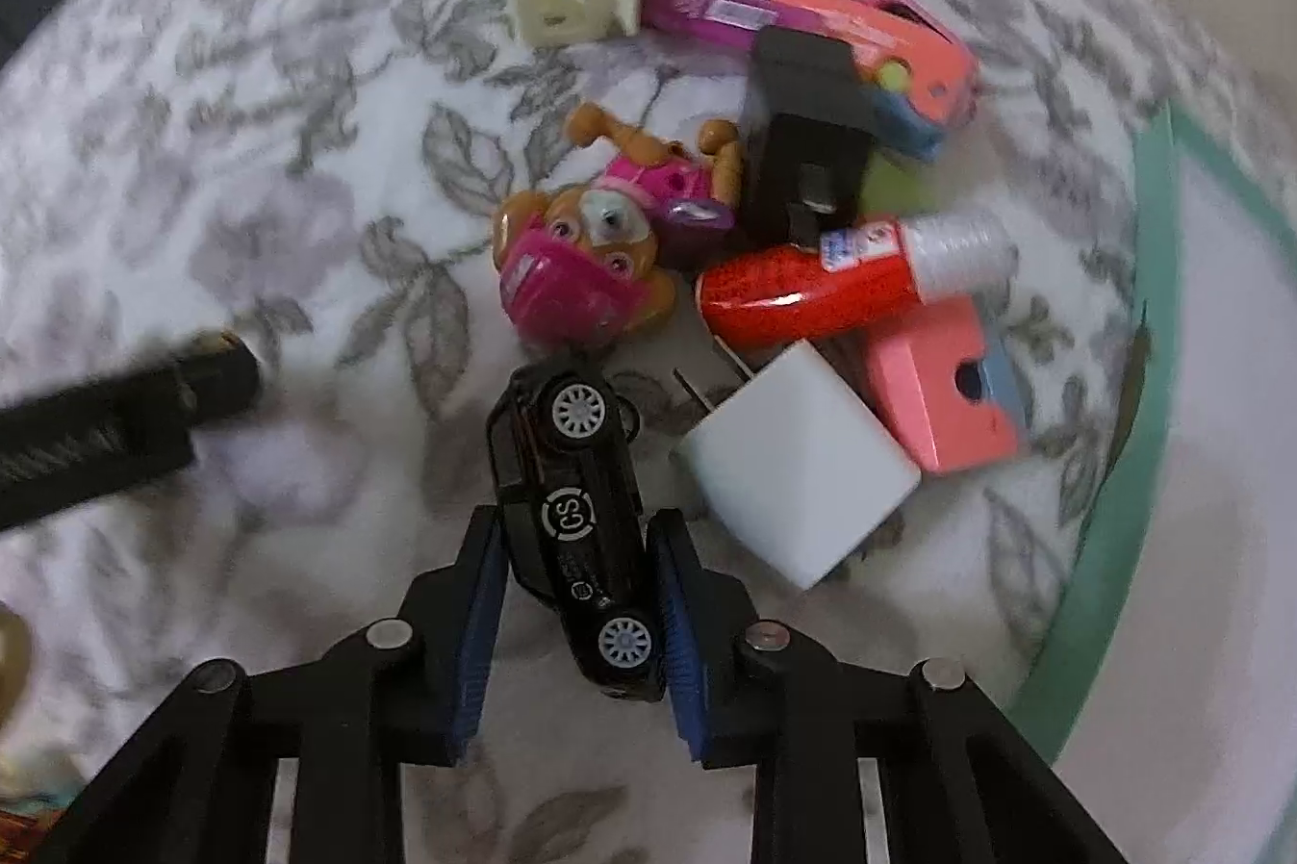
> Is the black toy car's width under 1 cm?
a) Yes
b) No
b) No
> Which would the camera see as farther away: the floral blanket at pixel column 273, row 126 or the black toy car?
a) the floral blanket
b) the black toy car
a) the floral blanket
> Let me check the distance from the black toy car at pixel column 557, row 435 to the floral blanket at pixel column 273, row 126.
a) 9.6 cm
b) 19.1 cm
b) 19.1 cm
